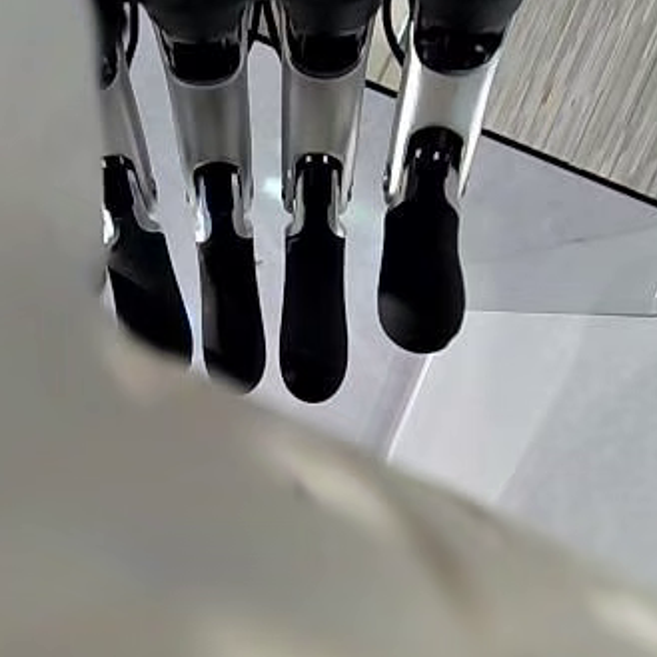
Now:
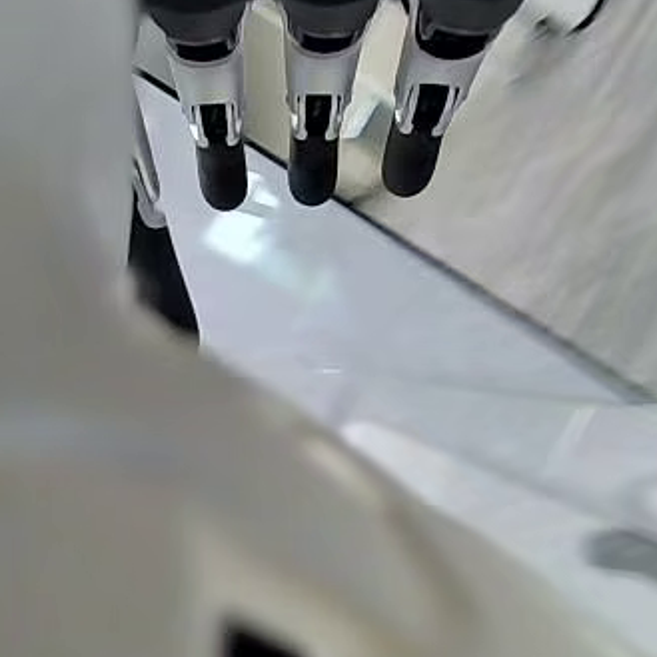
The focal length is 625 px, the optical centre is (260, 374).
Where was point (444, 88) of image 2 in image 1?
on the gripper
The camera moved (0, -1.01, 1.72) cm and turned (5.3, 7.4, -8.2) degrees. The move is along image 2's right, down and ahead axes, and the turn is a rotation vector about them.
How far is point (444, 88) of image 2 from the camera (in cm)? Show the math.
In image 1: it moves with the camera, so can't triangulate
Depth by eye ~ 13.1 cm
